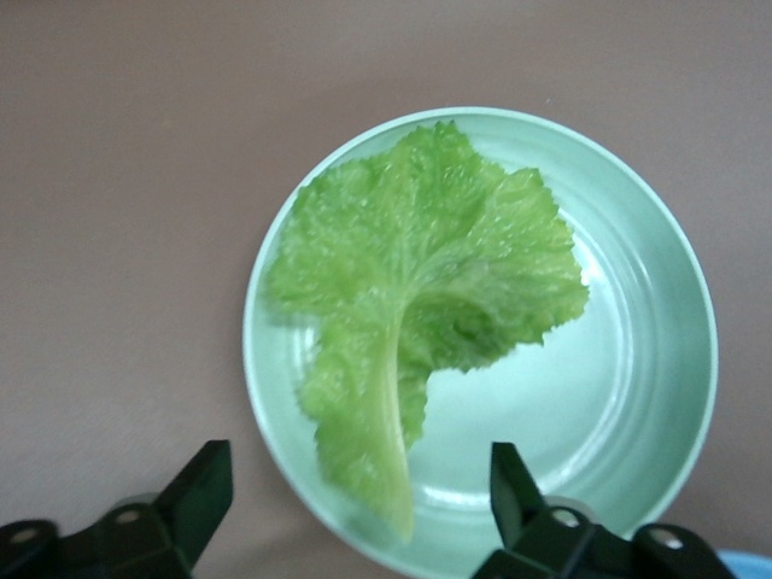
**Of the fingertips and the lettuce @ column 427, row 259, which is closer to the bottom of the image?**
the fingertips

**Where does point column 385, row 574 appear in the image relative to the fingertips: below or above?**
below

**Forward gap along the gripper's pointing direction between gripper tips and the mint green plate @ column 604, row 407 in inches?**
approximately 1.9 inches

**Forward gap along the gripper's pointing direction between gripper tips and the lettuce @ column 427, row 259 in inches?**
approximately 1.5 inches

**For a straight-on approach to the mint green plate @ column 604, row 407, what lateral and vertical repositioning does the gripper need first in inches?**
right by 4.3 inches, up by 0.3 inches

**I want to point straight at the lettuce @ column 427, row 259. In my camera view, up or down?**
up

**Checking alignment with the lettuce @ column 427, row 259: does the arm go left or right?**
right

